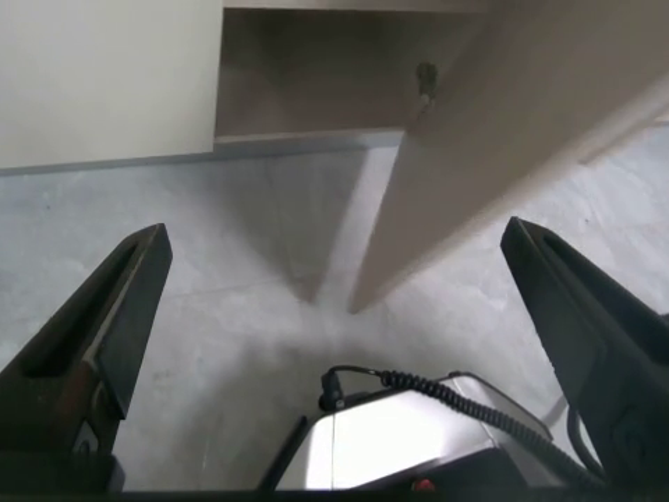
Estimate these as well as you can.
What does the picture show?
A view between two dark gripper fingers of a pale cabinet with an open door, above a grey floor.
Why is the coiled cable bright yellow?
It isn't yellow; it's black.
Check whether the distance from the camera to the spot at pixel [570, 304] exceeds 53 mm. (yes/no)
Yes.
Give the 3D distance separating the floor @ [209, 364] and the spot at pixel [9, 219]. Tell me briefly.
roughly 391 mm
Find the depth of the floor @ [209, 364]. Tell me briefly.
736 mm from the camera.
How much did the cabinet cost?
Can't tell from the photo.
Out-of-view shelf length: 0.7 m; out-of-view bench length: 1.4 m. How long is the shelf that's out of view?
The out-of-view shelf is 0.7 m long.
